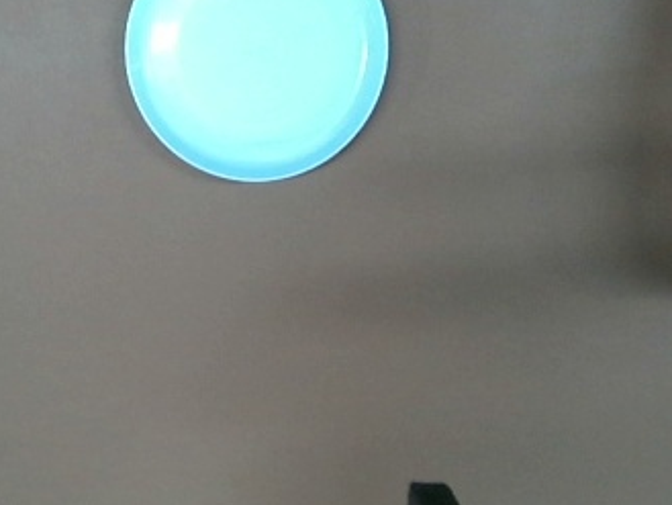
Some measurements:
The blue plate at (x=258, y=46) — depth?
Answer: About 56.7 centimetres from the camera.
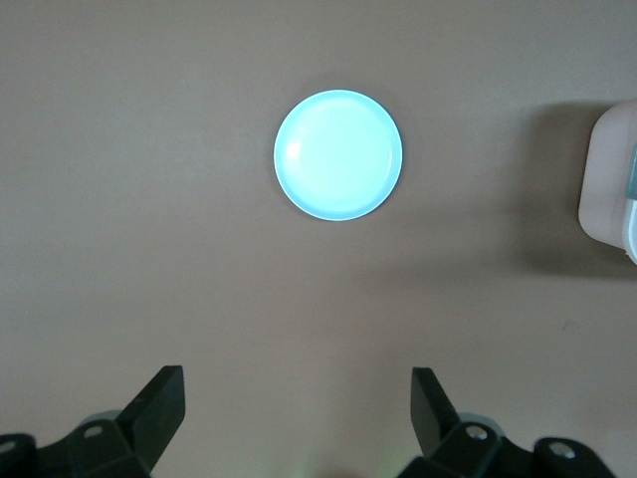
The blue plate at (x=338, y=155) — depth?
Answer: About 57.4 centimetres from the camera.
